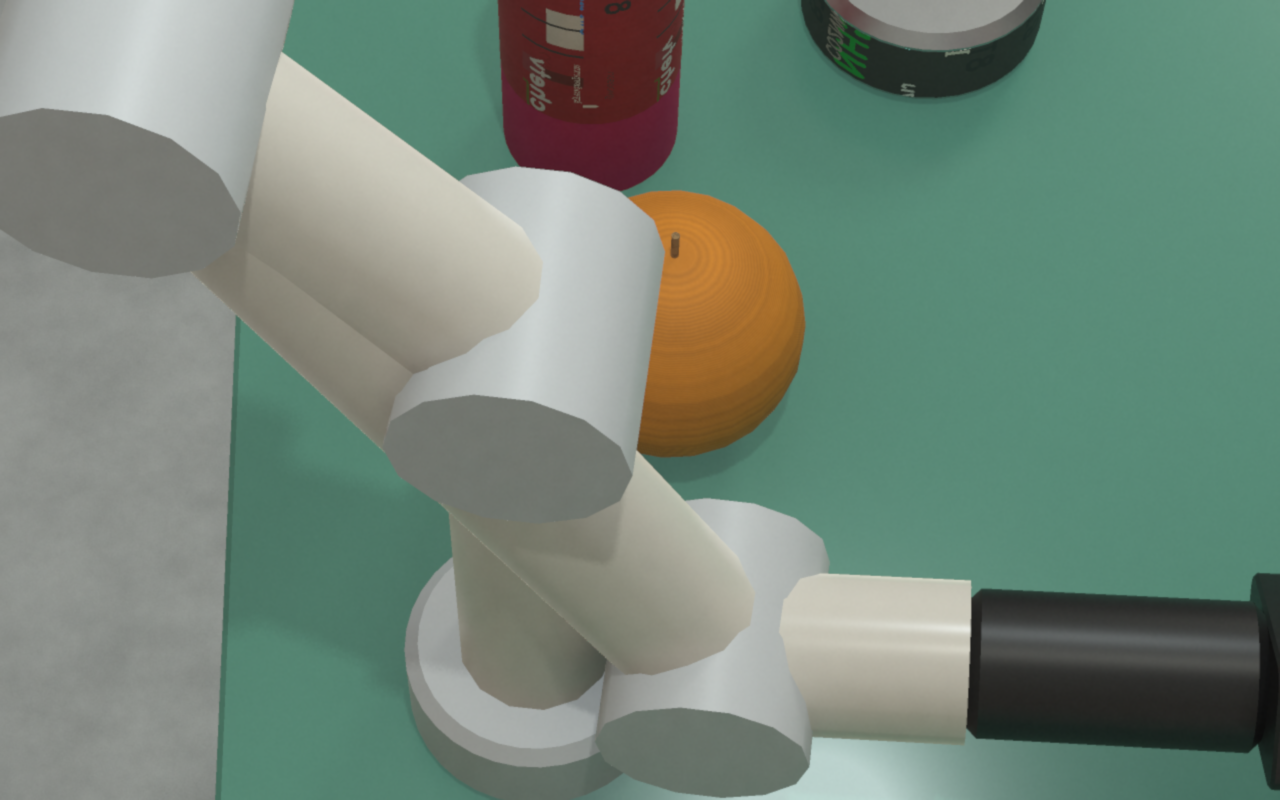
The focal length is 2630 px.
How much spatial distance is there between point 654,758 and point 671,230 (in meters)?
0.164

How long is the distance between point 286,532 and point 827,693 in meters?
0.199

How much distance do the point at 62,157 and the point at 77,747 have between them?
40.95 inches

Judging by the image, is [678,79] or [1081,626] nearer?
[1081,626]

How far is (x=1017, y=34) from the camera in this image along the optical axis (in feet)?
2.938

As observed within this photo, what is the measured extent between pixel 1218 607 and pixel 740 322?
16.5cm

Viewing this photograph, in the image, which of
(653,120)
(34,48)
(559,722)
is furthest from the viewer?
(653,120)

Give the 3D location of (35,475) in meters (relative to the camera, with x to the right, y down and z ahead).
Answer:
(-0.370, 0.046, 1.609)

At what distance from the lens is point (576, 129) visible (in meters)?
0.858

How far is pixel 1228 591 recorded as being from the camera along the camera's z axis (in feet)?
2.678

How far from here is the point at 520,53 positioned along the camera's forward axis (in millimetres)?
840

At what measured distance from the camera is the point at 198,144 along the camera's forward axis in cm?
52.4

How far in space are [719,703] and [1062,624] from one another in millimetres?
96

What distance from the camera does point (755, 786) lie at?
28.77 inches

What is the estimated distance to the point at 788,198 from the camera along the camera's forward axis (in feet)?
2.921

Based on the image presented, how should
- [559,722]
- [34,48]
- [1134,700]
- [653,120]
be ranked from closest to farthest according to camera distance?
1. [34,48]
2. [1134,700]
3. [559,722]
4. [653,120]

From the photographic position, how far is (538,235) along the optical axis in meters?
0.611

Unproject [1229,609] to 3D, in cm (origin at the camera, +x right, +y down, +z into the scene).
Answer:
(15.9, 5.6, 70.9)

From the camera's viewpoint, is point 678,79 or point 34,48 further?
point 678,79

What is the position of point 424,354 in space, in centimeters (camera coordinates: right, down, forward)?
(-4.9, -1.0, 59.5)

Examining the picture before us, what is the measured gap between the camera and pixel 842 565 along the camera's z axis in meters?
0.818

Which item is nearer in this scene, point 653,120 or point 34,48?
point 34,48

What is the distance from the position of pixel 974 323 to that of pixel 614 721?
0.747 feet
